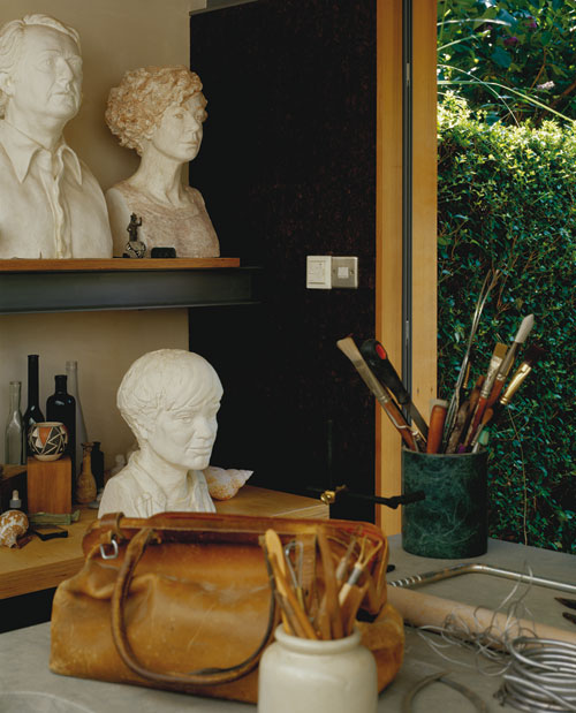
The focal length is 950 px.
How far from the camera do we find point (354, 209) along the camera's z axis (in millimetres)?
3098

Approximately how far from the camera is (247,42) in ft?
11.3

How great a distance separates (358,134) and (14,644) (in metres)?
2.20

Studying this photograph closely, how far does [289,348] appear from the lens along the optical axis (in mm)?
3355

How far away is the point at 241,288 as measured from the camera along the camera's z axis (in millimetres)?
3336

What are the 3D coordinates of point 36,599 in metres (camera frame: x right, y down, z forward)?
(-0.67, 0.65, 2.54)

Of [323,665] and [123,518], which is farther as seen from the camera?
[123,518]

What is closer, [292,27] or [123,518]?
[123,518]

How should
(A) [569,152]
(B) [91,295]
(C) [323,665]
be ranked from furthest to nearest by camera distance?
1. (A) [569,152]
2. (B) [91,295]
3. (C) [323,665]

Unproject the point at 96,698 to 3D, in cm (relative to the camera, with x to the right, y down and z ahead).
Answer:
(-22, 39, 110)

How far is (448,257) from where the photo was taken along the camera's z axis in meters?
3.54

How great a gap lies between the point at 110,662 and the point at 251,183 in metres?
2.55

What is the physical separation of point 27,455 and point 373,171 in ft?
4.54

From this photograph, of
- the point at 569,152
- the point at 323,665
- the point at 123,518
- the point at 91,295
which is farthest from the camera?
the point at 569,152

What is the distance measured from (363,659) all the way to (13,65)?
94.4 inches

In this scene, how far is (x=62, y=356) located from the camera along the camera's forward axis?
3.31 meters

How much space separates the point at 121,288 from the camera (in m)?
2.98

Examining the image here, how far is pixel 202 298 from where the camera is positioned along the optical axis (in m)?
3.20

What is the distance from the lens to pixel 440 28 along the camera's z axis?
3.44 meters

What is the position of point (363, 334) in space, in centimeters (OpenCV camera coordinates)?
(24, -7, 309)

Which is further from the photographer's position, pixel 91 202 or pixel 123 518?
pixel 91 202

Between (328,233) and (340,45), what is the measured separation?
2.00 ft

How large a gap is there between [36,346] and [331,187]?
1131 millimetres
